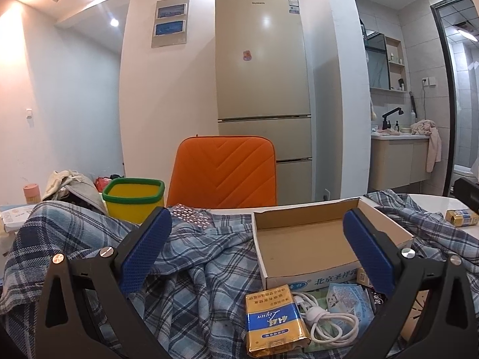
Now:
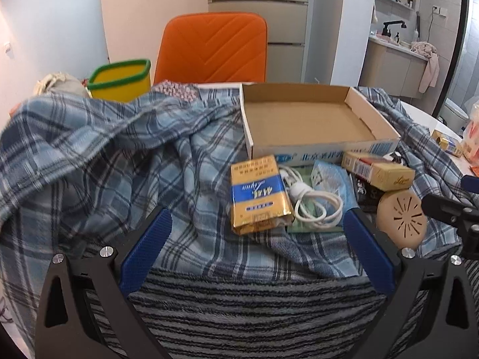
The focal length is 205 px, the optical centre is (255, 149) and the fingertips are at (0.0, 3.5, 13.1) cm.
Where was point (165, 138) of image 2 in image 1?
[180, 266]
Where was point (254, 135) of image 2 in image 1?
[268, 266]
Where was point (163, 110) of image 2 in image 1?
[177, 236]
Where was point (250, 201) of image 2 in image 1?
[266, 329]
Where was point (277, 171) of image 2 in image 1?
[291, 299]
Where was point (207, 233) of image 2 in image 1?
[222, 356]
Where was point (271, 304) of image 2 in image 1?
out of view
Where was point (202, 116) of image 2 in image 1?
[216, 244]
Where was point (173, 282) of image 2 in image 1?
out of view
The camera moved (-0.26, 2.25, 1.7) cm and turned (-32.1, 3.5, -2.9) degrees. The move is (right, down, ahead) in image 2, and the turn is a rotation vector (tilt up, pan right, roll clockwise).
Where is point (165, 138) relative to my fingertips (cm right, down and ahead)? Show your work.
Same point in image 1: (180, 266)
Lens distortion: too large to triangulate
Estimated depth ≈ 24.6 cm
Right of the camera ≈ -11.6 cm
Down from the camera ≈ -1.4 cm
From the fingertips = (right, down, depth) − fingertips = (-11.6, -1.4, 24.6) − (0.0, 3.5, 13.1) = (-11.6, -4.9, 11.5) cm
Is that point where the fingertips would close? no
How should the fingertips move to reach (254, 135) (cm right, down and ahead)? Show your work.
Same point in image 1: (268, 266)
Lens distortion: too large to triangulate
Estimated depth ≈ 31.6 cm
Right of the camera = (x − centre x) × depth / focal length = (254 − 255) × 31.6 / 205 = -0.2 cm
Down from the camera = (y − centre y) × depth / focal length = (135 − 149) × 31.6 / 205 = -2.2 cm
From the fingertips = (right, down, depth) − fingertips = (-0.2, -2.2, 31.6) − (0.0, 3.5, 13.1) = (-0.2, -5.7, 18.5) cm
Is that point where the fingertips would close? no
